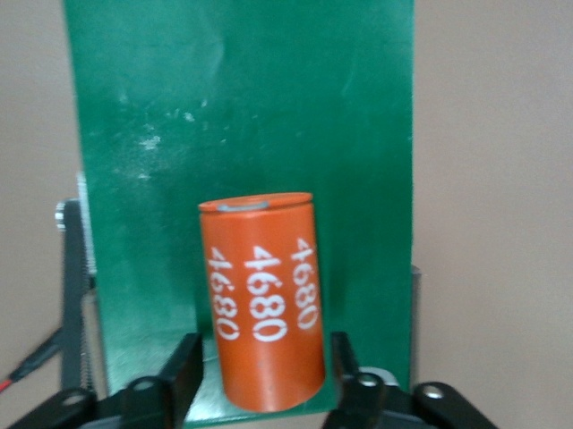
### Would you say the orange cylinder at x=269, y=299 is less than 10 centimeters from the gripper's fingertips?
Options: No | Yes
Yes

